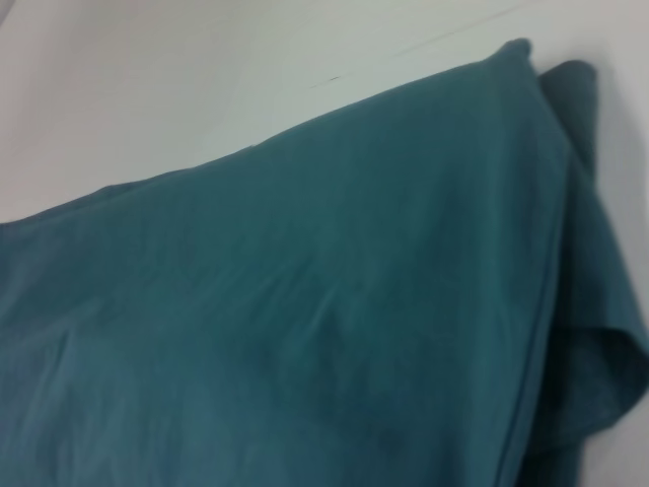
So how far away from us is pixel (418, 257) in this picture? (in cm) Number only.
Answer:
27.0
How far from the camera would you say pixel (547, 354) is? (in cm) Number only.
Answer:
22.4
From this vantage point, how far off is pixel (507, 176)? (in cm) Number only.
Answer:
26.6
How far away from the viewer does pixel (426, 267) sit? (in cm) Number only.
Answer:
26.7
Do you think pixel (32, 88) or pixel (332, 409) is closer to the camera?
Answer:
pixel (332, 409)
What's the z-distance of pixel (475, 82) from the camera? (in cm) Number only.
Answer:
30.6
